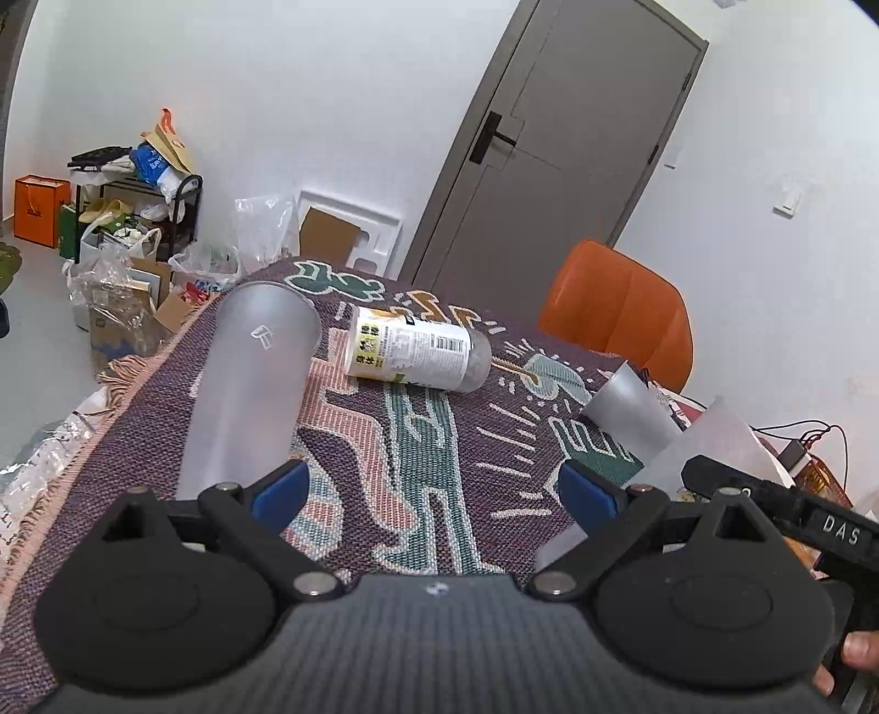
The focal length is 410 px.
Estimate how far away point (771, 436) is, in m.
0.79
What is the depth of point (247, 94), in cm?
130.0
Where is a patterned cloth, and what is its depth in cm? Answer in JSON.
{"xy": [426, 481], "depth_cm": 30.5}
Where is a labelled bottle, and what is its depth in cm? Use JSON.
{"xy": [389, 345], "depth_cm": 34.5}
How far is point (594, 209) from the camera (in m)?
1.71
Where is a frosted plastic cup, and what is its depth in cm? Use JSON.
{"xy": [267, 338], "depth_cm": 25.3}
